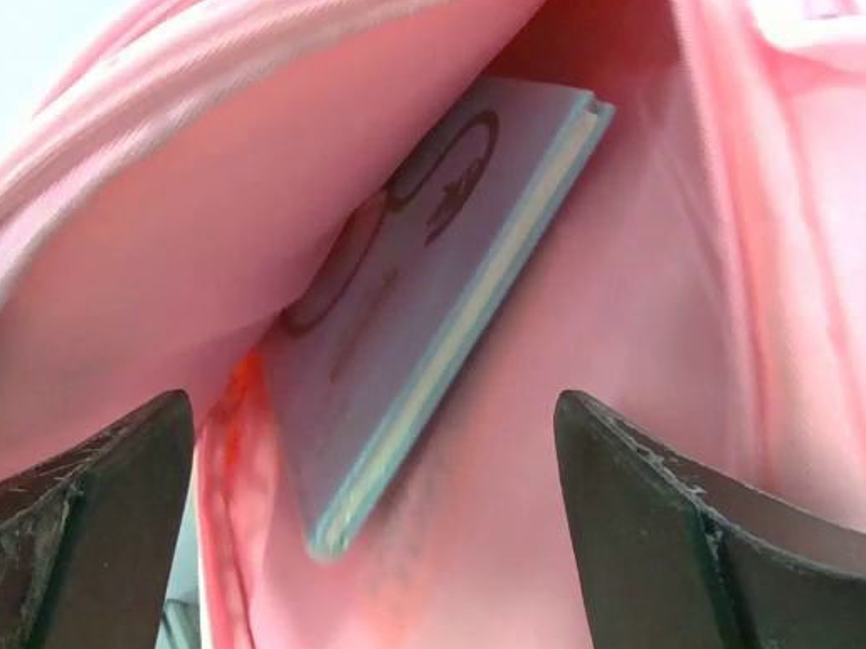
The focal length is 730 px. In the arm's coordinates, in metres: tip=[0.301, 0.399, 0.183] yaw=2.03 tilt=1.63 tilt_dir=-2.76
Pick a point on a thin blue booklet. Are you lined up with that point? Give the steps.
Thin blue booklet: pixel (367, 345)
Spot straight below the gripper: (376, 407)
Offset right in the picture ≈ -0.040 m
Offset up in the picture ≈ 0.061 m
Picture right, in the arm's axes = (cos(yaw), sin(yaw)) = (cos(2.03), sin(2.03)) = (-0.443, 0.896)
Picture up, in the arm's axes = (-sin(yaw), cos(yaw)) = (-0.896, -0.443)
Move = offset right * picture right + offset up * picture up = -0.040 * (-0.443, 0.896) + 0.061 * (-0.896, -0.443) = (-0.037, -0.063) m
New position = tip + move = (0.301, 0.399) + (-0.037, -0.063) = (0.264, 0.336) m
Distance to move = sqrt((-0.037)^2 + (-0.063)^2) = 0.073 m
Lined up (within 0.02 m)? 0.073 >= 0.02, so no
